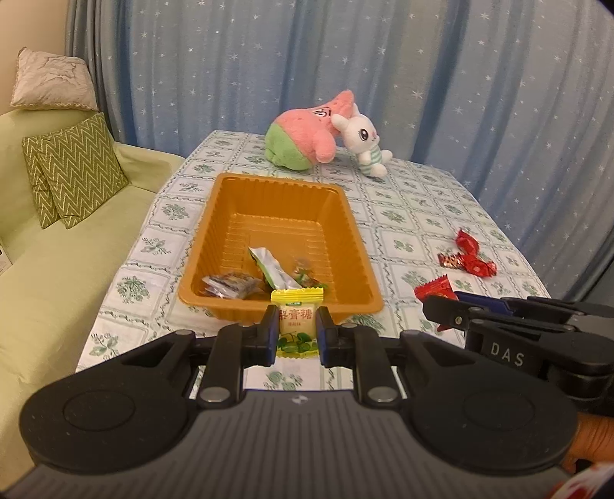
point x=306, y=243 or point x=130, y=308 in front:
Point x=130, y=308
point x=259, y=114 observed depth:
38.0 in
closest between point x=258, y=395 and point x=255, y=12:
Point x=258, y=395
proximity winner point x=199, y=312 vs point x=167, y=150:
Point x=199, y=312
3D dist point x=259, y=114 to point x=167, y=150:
20.4 in
